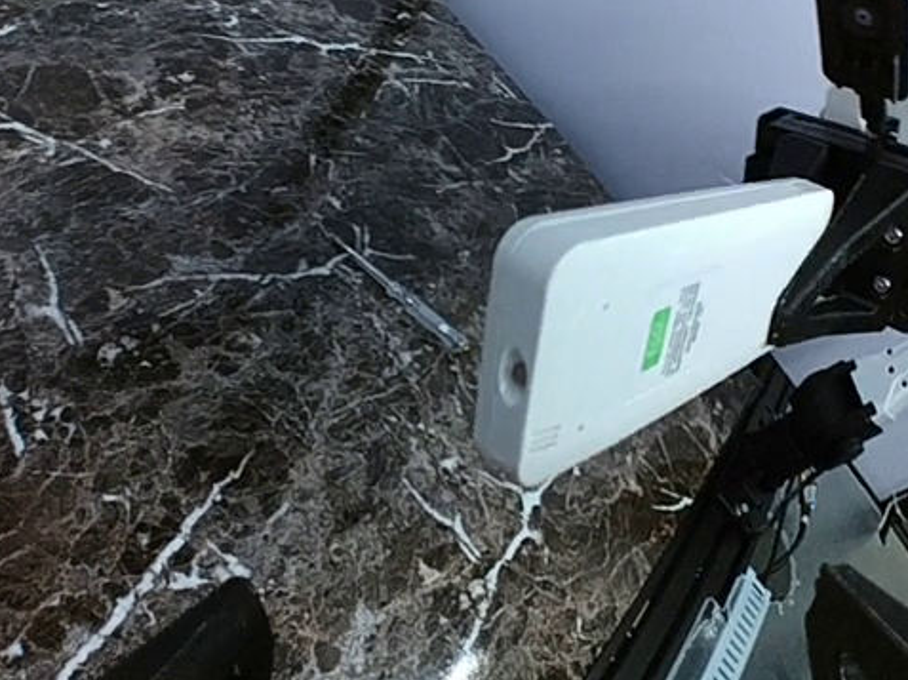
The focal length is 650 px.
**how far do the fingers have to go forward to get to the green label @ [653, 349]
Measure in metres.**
The green label @ [653, 349] is 0.060 m ahead.

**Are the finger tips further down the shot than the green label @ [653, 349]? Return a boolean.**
True.

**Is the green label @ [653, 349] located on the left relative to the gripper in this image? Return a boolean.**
false

